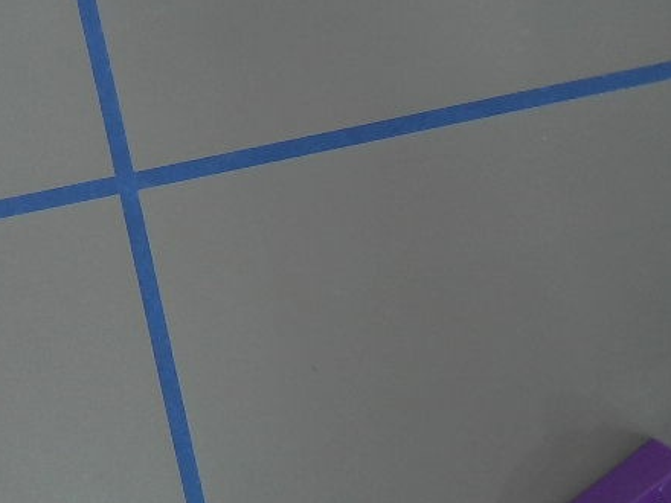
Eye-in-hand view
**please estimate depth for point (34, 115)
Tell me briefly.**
Roughly 37.6 centimetres from the viewpoint.

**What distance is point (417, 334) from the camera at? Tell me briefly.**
Roughly 39.0 centimetres.

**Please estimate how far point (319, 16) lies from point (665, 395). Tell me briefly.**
28.3 centimetres

